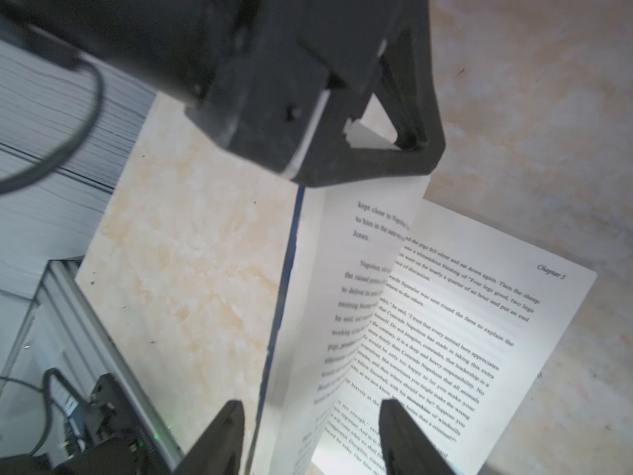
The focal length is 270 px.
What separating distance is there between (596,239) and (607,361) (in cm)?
6.6

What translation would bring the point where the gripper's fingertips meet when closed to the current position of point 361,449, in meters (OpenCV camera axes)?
(0.036, 0.101, 0.110)

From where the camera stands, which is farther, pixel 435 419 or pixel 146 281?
pixel 146 281

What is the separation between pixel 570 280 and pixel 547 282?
1.1 centimetres

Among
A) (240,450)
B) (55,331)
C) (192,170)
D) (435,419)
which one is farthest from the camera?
(55,331)

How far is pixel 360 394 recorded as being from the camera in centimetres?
20.8

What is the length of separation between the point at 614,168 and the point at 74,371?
591 millimetres

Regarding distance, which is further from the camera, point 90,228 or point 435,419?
point 90,228

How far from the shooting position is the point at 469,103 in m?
0.199

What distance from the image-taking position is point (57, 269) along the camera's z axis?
15.40 inches

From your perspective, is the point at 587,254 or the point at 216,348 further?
the point at 216,348

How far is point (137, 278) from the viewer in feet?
1.078

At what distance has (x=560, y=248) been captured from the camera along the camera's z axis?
6.68 inches

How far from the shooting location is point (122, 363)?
12.84 inches

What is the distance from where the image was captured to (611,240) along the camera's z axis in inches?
6.34

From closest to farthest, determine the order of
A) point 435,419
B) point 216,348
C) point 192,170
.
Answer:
point 435,419 < point 216,348 < point 192,170

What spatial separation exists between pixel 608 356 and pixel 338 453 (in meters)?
0.189

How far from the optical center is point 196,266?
29.1cm

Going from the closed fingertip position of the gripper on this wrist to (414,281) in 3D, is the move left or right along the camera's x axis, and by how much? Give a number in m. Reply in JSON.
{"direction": "right", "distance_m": 0.075}

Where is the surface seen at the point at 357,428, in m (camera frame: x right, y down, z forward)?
(0.032, 0.141, 0.206)

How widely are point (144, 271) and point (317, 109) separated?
341 millimetres

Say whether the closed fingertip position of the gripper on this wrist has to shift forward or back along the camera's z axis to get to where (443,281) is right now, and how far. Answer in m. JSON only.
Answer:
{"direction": "forward", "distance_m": 0.100}

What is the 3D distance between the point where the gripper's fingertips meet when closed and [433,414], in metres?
0.141

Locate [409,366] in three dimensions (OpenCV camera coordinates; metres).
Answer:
(0.069, 0.090, 0.196)

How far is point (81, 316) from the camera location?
361 millimetres

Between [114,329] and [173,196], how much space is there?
0.182m

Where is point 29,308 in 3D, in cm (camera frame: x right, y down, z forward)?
(-44.6, 10.2, 39.9)
